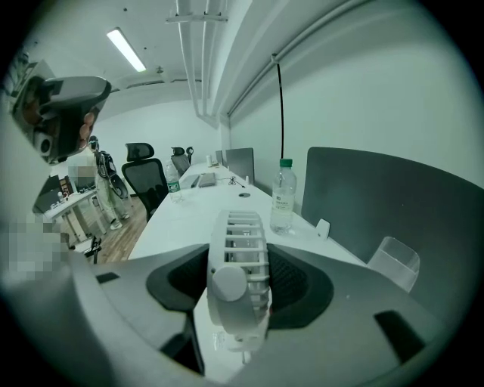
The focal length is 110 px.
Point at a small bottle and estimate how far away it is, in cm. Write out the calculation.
Position in the image: (284, 181)
Edge pixels: (272, 195), (294, 197)
Apparent span = √((294 - 272)² + (197 - 195)²) = 22 px
Real span ≈ 5.9 cm
Distance from the camera = focal length · real span / apparent span = 110 · 5.9 / 22 = 29.5 cm
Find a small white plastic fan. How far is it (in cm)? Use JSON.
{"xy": [237, 269], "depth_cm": 6.8}
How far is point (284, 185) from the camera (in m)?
0.277
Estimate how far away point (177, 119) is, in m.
2.570
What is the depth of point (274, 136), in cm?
89.8
